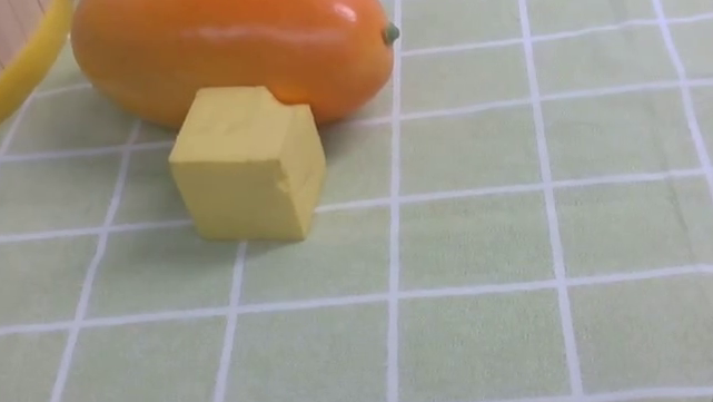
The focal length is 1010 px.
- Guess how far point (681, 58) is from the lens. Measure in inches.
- Approximately 13.2 in.
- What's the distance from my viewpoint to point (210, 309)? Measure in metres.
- Approximately 0.299 m.
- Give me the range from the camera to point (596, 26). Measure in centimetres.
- Approximately 35.9 cm.
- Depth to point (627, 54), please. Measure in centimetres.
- Approximately 34.3 cm.
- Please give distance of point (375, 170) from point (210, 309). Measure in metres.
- Approximately 0.071 m.
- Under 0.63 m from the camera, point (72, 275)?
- Yes.
